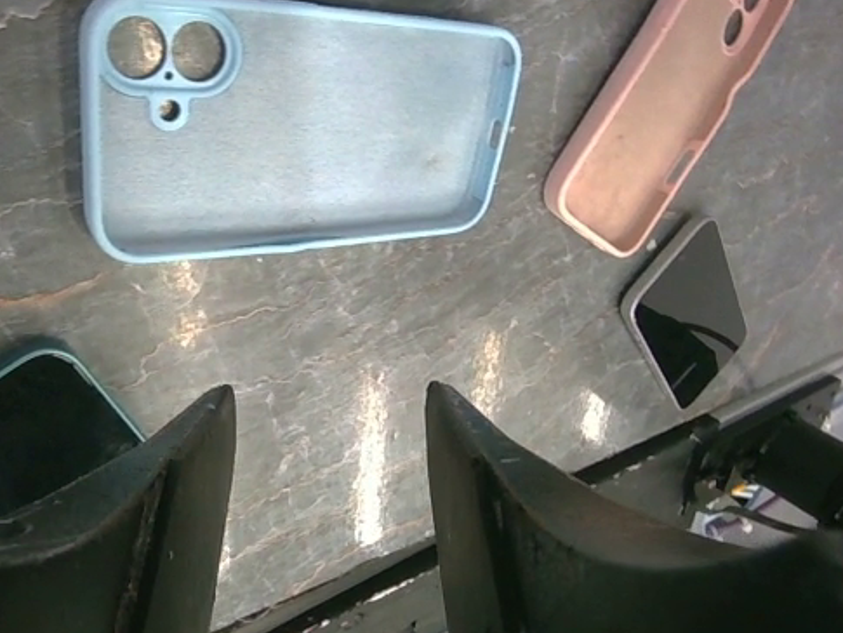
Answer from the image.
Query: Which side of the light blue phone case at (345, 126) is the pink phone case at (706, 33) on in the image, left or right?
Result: right
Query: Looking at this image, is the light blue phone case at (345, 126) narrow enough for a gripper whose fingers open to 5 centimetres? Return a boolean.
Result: false
